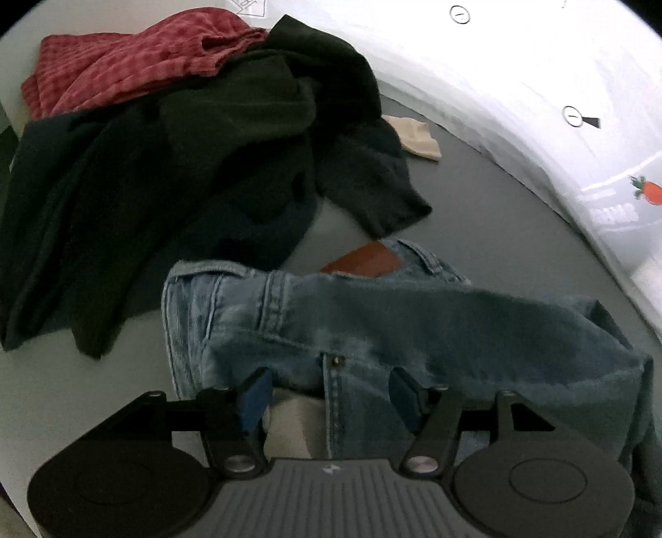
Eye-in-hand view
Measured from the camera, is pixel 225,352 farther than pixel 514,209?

Nope.

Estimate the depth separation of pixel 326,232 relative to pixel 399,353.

3.9 in.

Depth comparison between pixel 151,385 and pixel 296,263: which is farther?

Pixel 296,263.

